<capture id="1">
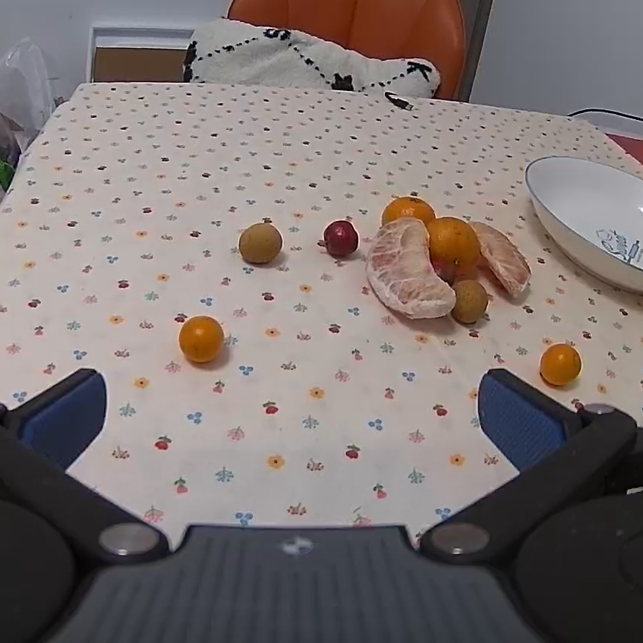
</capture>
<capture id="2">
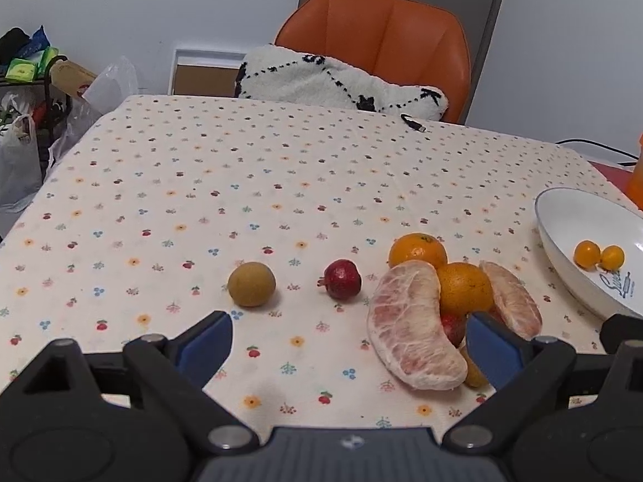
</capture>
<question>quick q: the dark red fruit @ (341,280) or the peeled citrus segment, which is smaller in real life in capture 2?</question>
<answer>The dark red fruit.</answer>
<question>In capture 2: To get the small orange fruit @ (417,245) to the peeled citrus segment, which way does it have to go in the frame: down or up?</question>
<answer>Down.</answer>
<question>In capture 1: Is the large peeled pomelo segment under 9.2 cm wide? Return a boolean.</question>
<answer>True</answer>
